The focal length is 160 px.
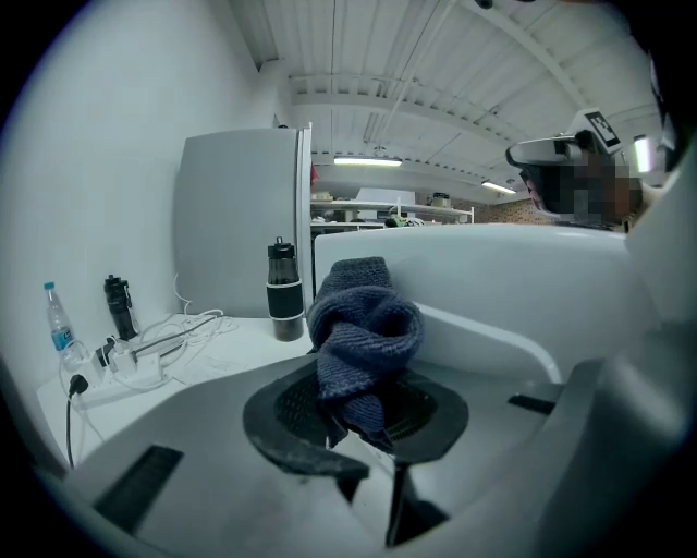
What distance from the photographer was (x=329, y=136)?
2327mm

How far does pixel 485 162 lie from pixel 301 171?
161.24 inches

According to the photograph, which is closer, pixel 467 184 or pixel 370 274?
pixel 370 274

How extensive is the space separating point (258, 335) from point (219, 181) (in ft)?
1.884

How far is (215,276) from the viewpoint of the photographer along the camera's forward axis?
0.528 m

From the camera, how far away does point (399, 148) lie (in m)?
2.627

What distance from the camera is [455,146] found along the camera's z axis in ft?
7.281

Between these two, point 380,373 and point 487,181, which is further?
point 487,181

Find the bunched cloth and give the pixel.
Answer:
(363, 327)

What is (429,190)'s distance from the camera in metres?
3.381

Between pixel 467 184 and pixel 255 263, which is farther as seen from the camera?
pixel 467 184

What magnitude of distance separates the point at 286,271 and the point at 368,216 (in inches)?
133.65

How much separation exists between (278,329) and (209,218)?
496 millimetres

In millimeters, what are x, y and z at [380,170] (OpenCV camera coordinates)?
(701, -2257, 3232)

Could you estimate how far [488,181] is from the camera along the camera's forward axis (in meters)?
2.650

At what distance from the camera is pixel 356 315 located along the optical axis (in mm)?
84

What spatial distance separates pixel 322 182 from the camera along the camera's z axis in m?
3.321

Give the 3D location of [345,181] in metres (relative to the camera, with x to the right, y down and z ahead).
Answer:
(-0.061, -1.974, 3.260)
